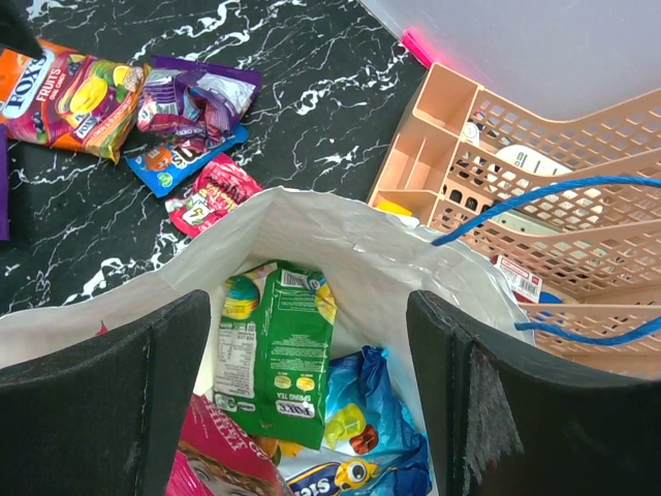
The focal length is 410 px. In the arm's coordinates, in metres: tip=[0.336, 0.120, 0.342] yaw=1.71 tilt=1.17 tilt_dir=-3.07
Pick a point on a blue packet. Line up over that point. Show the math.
Blue packet: at (373, 454)
Spot straight below the gripper: (271, 344)
Error right in the picture ≈ 0.091 m
Error up in the picture ≈ -0.097 m
Picture right, in the arm's axes = (cos(yaw), sin(yaw)) = (cos(1.71), sin(1.71)) = (-0.139, 0.990)
Picture up, in the arm's axes = (-sin(yaw), cos(yaw)) = (-0.990, -0.139)
Move = error right × picture right + error up × picture up = 0.091 × (-0.139, 0.990) + (-0.097) × (-0.990, -0.139) = (0.083, 0.104) m
New position = tip + move = (0.336, 0.120) + (0.083, 0.104) = (0.419, 0.224) m
Distance to move = √(0.083² + 0.104²) = 0.133 m
Lined up before moving (within 0.02 m)? 0.133 ≥ 0.02, so no
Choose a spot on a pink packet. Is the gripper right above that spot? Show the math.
Pink packet: at (223, 185)
Spot straight below the gripper: (271, 344)
Error right in the picture ≈ -0.061 m
Error up in the picture ≈ 0.185 m
Picture right, in the arm's axes = (cos(yaw), sin(yaw)) = (cos(1.71), sin(1.71)) = (-0.139, 0.990)
Picture up, in the arm's axes = (-sin(yaw), cos(yaw)) = (-0.990, -0.139)
Move = error right × picture right + error up × picture up = -0.061 × (-0.139, 0.990) + 0.185 × (-0.990, -0.139) = (-0.175, -0.086) m
New position = tip + move = (0.336, 0.120) + (-0.175, -0.086) = (0.161, 0.034) m
Distance to move = √((-0.175)² + (-0.086)²) = 0.195 m
Lined up (within 0.02 m)? 0.195 ≥ 0.02, so no
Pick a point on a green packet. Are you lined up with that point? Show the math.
Green packet: at (279, 310)
Spot straight below the gripper: (271, 344)
Error right in the picture ≈ 0.007 m
Error up in the picture ≈ 0.033 m
Picture right, in the arm's axes = (cos(yaw), sin(yaw)) = (cos(1.71), sin(1.71)) = (-0.139, 0.990)
Picture up, in the arm's axes = (-sin(yaw), cos(yaw)) = (-0.990, -0.139)
Move = error right × picture right + error up × picture up = 0.007 × (-0.139, 0.990) + 0.033 × (-0.990, -0.139) = (-0.034, 0.002) m
New position = tip + move = (0.336, 0.120) + (-0.034, 0.002) = (0.302, 0.122) m
Distance to move = √((-0.034)² + 0.002²) = 0.034 m
Lined up (within 0.02 m)? 0.034 ≥ 0.02, so no
